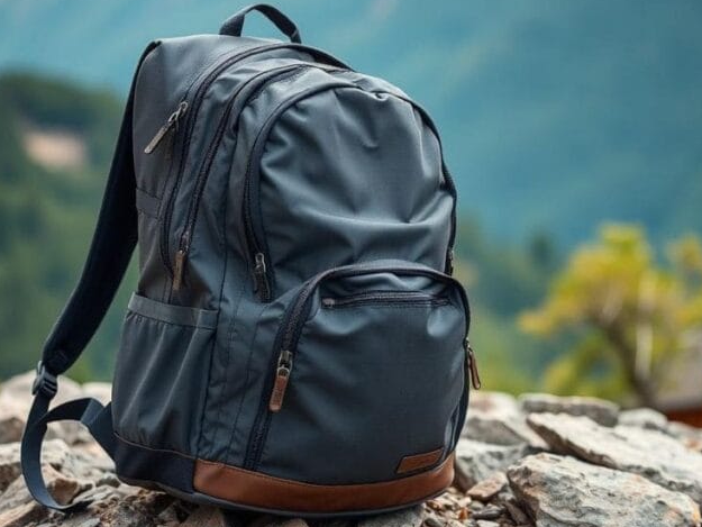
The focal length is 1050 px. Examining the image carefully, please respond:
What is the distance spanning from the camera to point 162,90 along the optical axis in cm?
330

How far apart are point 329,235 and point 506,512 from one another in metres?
1.29

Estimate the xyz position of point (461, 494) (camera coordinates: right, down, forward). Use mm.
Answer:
(407, 855, 3884)

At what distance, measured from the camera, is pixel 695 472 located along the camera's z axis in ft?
12.8

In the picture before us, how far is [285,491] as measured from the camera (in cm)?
300

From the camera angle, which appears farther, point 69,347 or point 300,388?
point 69,347

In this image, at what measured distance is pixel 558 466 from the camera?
352cm

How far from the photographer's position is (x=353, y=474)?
303 cm

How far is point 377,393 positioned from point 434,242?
54 centimetres

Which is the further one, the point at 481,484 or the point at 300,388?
the point at 481,484

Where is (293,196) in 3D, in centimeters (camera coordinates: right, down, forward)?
(-16, -19, 300)

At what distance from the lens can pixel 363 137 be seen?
3.17 m

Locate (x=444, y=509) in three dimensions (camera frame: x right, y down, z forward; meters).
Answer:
(0.32, 0.85, 3.65)

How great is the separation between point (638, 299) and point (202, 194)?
78.9 ft

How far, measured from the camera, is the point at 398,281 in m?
3.03

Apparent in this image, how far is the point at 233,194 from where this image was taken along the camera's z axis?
3.03 metres

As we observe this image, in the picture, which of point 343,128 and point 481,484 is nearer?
point 343,128

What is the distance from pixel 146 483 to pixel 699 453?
7.48ft

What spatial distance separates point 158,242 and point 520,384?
41415mm

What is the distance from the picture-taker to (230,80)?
10.3 ft

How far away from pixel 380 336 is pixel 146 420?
0.73 m
